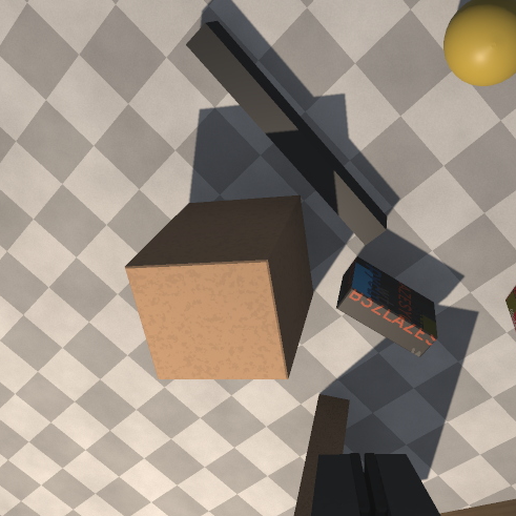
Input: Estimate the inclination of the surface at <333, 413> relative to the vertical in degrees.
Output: 0°.
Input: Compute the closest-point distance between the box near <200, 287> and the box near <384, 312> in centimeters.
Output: 2.0 cm.
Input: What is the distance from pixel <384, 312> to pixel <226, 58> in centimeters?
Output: 15.9 cm.
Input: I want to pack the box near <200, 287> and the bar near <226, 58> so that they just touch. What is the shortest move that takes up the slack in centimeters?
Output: 1.6 cm.
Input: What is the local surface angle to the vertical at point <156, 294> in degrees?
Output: 90°.
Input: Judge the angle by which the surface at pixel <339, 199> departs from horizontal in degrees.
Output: 0°.
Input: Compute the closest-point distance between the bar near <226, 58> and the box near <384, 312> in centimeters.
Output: 1.7 cm.
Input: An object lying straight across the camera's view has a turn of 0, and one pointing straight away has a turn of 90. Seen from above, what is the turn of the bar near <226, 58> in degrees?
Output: 45°.
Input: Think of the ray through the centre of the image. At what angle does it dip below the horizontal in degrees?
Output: 61°.
